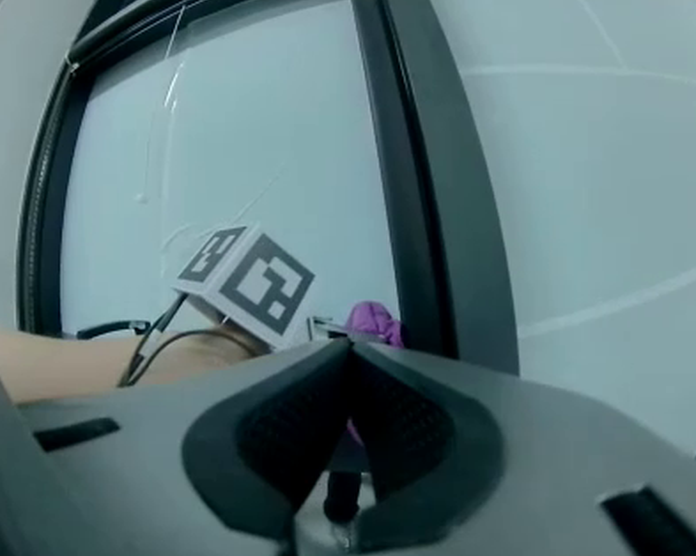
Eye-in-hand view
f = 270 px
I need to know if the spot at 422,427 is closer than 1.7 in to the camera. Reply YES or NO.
NO
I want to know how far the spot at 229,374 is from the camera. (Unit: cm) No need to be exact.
9 cm
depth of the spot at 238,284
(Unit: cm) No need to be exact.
16 cm
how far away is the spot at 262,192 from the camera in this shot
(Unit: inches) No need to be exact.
15 in
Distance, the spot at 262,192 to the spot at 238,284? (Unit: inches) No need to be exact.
10 in
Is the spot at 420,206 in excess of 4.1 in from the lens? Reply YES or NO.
YES
